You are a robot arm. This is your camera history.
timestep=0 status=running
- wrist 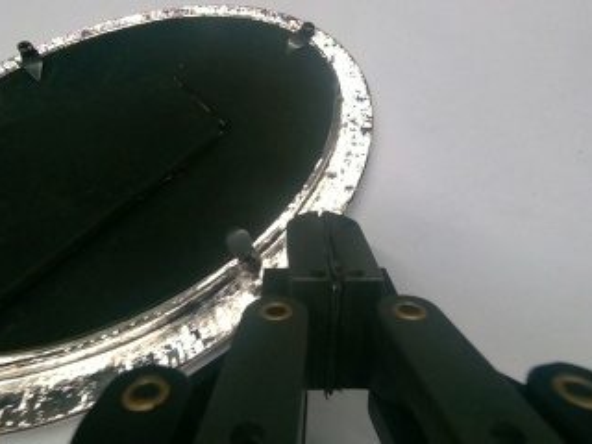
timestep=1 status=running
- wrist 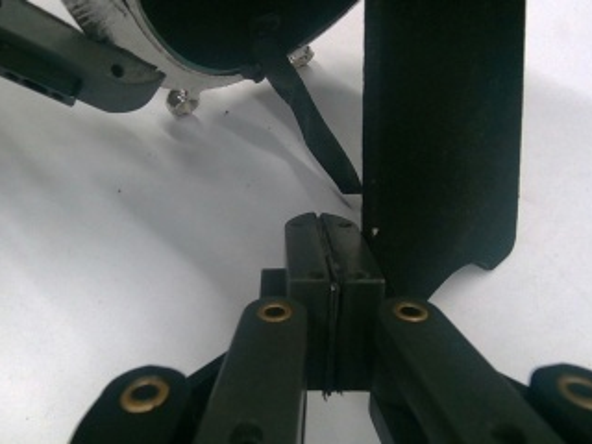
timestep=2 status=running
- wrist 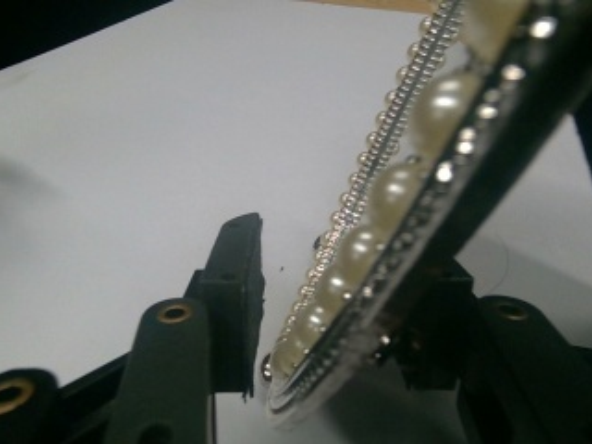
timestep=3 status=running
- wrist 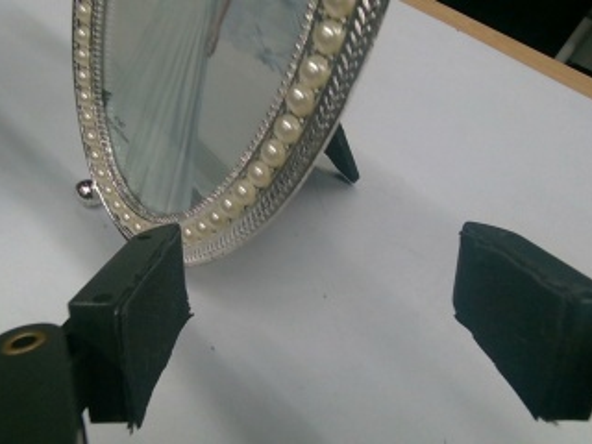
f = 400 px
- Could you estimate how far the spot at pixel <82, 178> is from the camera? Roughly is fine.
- ~185 mm
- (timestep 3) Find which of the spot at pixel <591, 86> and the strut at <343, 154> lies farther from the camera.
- the spot at pixel <591, 86>
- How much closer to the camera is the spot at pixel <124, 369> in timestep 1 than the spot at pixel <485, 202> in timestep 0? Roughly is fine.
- 23 mm
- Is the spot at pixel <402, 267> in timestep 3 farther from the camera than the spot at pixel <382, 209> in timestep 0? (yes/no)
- yes
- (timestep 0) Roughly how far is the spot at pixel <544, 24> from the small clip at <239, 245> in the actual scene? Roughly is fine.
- ~179 mm
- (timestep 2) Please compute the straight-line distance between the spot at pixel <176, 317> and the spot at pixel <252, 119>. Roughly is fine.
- ~212 mm
